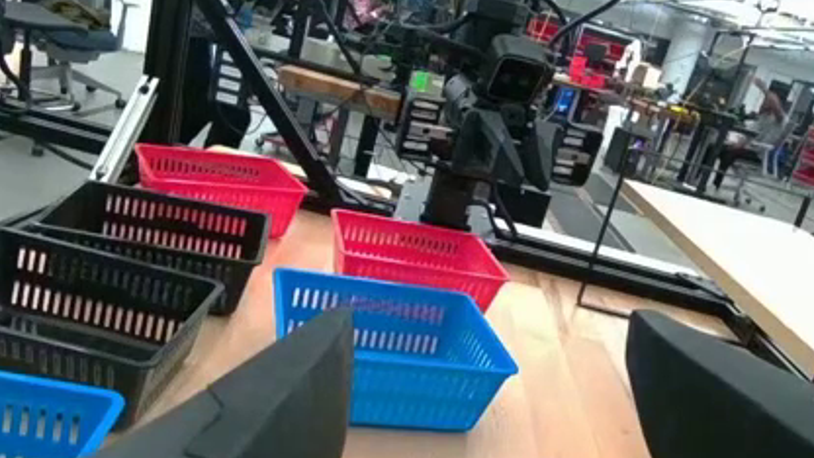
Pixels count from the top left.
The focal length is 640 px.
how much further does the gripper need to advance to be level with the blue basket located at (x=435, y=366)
About 246 millimeters.
